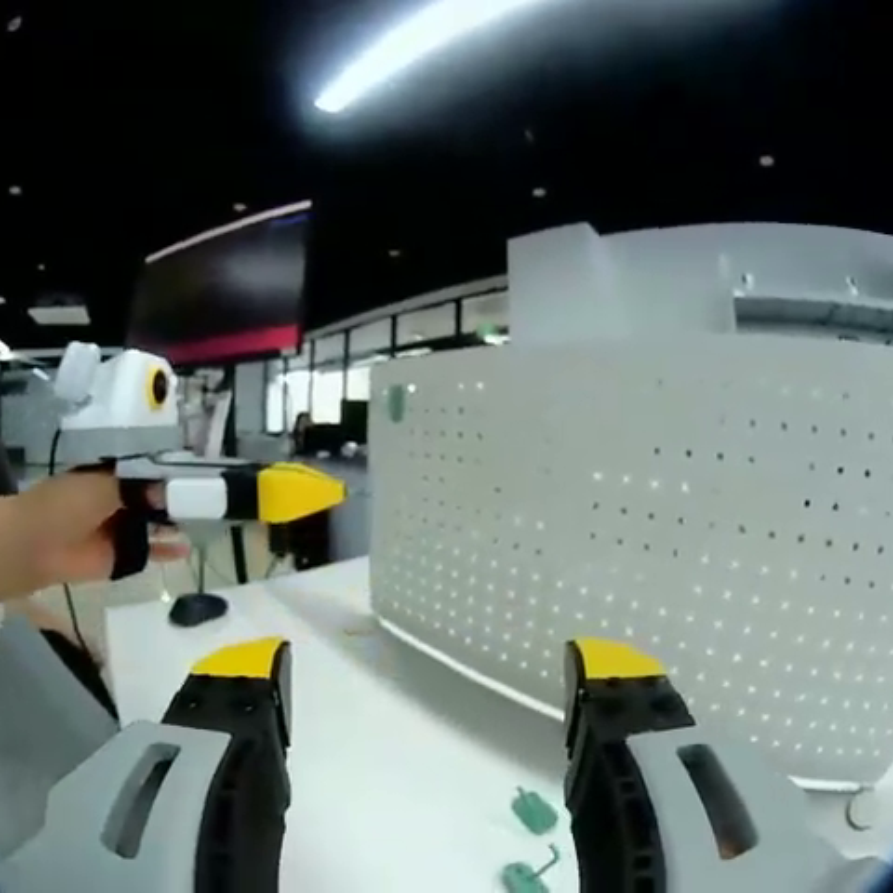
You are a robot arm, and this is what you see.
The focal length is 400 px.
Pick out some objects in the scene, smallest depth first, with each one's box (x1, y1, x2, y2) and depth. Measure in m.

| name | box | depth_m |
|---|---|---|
| black computer mouse | [167, 593, 229, 627] | 0.467 |
| green plastic hook | [387, 385, 406, 422] | 0.481 |
| large black screen | [128, 203, 309, 363] | 0.714 |

